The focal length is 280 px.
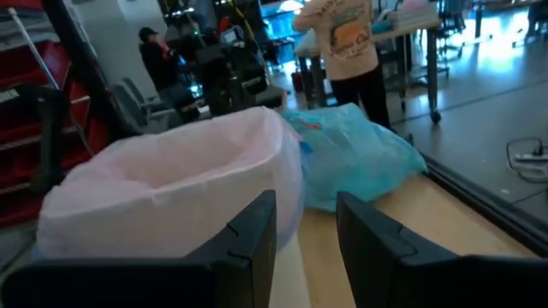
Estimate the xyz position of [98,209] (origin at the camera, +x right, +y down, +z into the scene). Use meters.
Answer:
(-0.154, 0.048, 0.236)

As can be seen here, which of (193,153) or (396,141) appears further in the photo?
(396,141)

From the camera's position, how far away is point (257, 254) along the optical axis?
66 millimetres

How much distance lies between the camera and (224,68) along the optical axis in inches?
22.31

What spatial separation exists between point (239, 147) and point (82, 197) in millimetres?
184

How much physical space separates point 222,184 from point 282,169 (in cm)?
5.5

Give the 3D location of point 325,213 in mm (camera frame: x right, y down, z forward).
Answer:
(121, 148, 686)

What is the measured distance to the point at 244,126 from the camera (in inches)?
14.71

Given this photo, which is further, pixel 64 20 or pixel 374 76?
pixel 374 76

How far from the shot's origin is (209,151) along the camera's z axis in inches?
15.15

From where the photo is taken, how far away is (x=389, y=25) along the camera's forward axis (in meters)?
2.285

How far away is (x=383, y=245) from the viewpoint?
63 mm

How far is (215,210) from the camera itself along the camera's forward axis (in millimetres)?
242

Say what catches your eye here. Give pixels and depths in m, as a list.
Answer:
- pale printed shirt (340, 38): 1.642 m

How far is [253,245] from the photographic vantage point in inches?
2.51

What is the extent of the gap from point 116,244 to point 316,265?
0.396 m

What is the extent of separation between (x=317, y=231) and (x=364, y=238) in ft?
1.922

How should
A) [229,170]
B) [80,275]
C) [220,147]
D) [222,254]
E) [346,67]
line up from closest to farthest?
[80,275] → [222,254] → [229,170] → [220,147] → [346,67]
